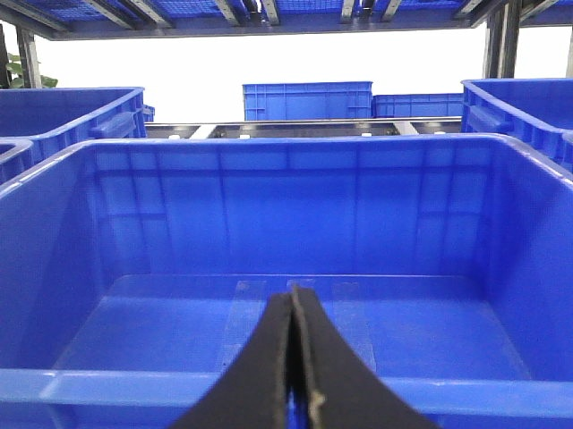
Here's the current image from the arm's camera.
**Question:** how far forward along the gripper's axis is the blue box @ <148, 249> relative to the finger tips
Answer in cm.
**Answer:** 33.6

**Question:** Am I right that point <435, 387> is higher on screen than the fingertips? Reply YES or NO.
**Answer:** NO

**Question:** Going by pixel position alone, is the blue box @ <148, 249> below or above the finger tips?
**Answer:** above

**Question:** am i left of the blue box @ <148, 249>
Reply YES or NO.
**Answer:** NO

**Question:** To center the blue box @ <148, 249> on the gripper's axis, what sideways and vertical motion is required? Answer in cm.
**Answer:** left: 15.0 and down: 14.3

